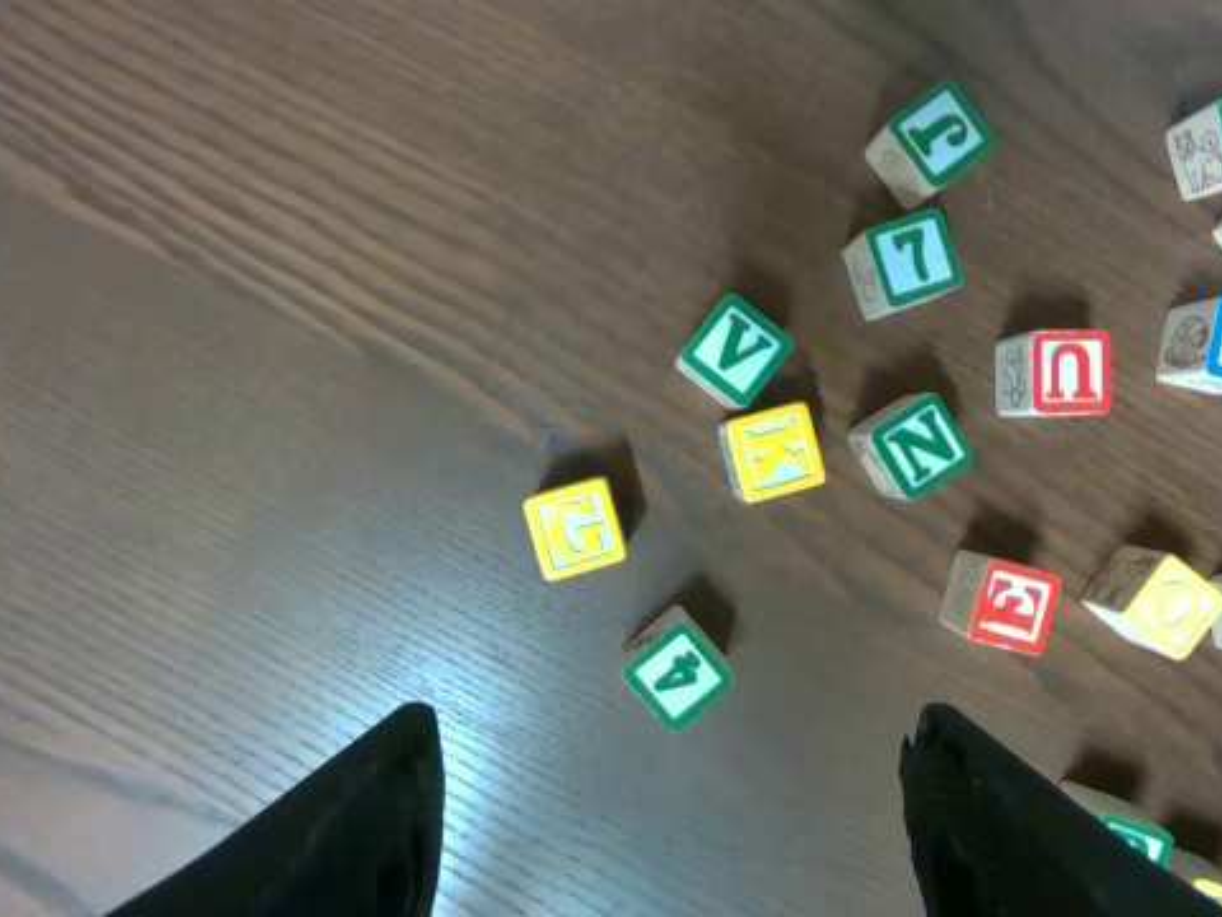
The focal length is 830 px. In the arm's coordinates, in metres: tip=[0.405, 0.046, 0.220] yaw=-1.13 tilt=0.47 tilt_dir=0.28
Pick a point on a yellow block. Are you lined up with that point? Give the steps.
Yellow block: pixel (574, 523)
Spot straight below the gripper: (620, 559)
Offset right in the image ≈ -0.016 m
Offset up in the image ≈ 0.012 m
Image right, in the arm's axes = (cos(yaw), sin(yaw)) = (cos(-1.13), sin(-1.13)) = (0.427, -0.904)
Image up, in the arm's axes = (-sin(yaw), cos(yaw)) = (0.904, 0.427)
Move = offset right · image right + offset up · image up = -0.016 · (0.427, -0.904) + 0.012 · (0.904, 0.427) = (0.004, 0.020) m
Goal = tip + move = (0.405, 0.046) + (0.004, 0.020) = (0.409, 0.066) m
Length of the move = √(0.004² + 0.020²) = 0.02040 m
Lined up (within 0.02 m)? 0.02040 ≥ 0.02, so no
